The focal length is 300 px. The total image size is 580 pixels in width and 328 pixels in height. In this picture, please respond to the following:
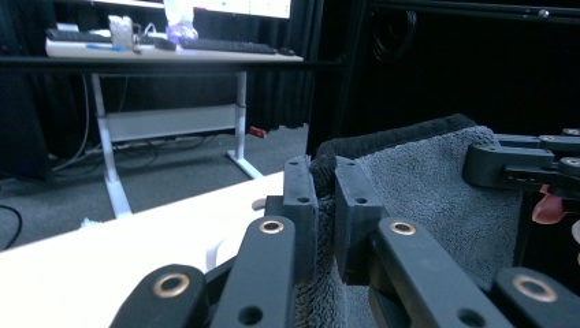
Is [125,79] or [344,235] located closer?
[344,235]

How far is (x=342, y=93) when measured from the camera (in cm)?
147.4

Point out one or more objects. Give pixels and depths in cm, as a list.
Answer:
- fleecy cloth (439, 185): 16.8 cm

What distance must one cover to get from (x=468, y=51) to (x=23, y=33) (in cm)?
202.0

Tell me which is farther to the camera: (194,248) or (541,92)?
(541,92)

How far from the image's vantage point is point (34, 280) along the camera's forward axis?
347 mm

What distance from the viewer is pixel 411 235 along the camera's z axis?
69 mm

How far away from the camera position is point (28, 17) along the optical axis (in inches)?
56.71

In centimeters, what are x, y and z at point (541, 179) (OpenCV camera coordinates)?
(13.8, 0.8, 16.2)

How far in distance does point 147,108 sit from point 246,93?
0.724 m

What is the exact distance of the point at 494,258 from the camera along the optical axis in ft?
0.612

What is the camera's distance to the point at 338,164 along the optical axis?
105mm

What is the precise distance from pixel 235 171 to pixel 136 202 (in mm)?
595

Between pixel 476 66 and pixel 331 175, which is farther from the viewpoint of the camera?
pixel 476 66

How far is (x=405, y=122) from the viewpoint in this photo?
137.2 cm

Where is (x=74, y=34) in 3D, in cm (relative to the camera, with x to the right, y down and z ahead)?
(-82.9, -49.8, 113.0)

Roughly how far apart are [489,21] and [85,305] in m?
1.329

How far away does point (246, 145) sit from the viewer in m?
2.239
